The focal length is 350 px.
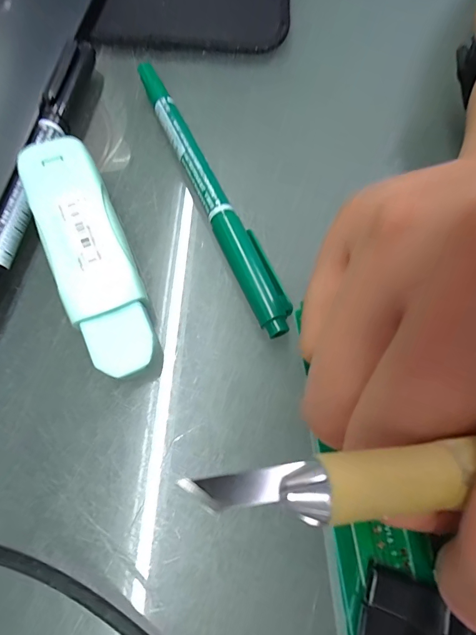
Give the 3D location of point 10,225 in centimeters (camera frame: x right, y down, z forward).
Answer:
(-8.1, -3.2, 12.3)

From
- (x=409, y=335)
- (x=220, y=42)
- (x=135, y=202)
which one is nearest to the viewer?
(x=409, y=335)

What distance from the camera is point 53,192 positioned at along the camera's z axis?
0.114 metres

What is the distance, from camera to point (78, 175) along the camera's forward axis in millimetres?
118

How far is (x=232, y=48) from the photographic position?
175mm

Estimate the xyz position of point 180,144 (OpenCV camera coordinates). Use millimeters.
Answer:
(-23, -70, 140)

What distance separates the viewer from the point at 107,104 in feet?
0.547

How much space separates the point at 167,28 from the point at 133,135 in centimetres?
7.1

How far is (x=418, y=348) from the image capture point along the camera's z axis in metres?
0.058

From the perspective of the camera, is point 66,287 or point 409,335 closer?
point 409,335

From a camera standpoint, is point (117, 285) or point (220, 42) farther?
point (220, 42)

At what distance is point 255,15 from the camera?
195 millimetres

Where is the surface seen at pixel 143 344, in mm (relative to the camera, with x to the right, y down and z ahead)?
(-29, 8, 107)

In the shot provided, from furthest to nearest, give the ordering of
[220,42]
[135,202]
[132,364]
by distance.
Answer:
[220,42], [135,202], [132,364]

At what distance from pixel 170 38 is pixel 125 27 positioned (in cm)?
2.6

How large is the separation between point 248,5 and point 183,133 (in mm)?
124

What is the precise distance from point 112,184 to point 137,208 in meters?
0.017

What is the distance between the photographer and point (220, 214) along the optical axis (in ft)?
0.419

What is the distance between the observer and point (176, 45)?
0.573 feet

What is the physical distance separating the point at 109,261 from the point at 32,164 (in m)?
0.045

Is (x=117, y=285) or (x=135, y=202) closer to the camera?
(x=117, y=285)

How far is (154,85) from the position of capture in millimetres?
155
